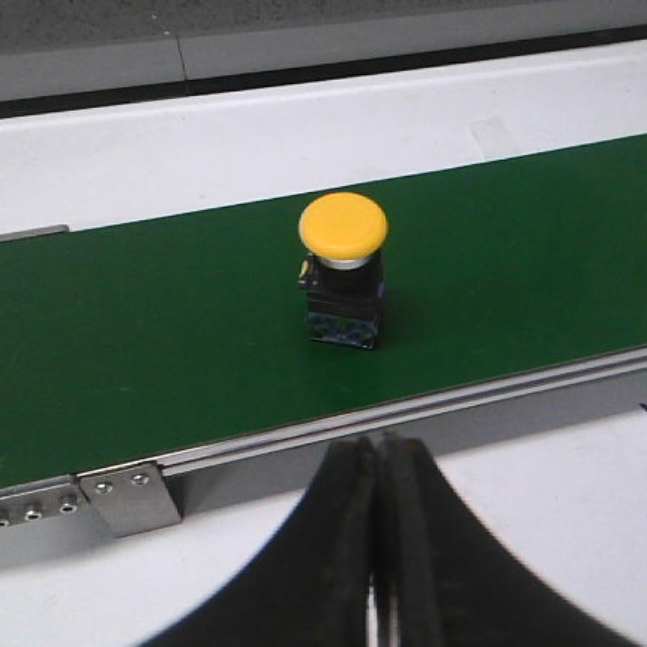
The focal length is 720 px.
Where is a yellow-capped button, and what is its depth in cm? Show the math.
Pixel: (341, 228)
Edge pixels: (299, 226), (386, 226)
Size in the image = 386 - 299 = 87 px
Actual size ≈ 3.7 cm
Depth = focal length * actual size / size in the image = 720 * 3.7 / 87 = 30.6 cm
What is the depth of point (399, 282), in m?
0.387
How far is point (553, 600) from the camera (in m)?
0.072
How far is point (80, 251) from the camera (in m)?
0.396
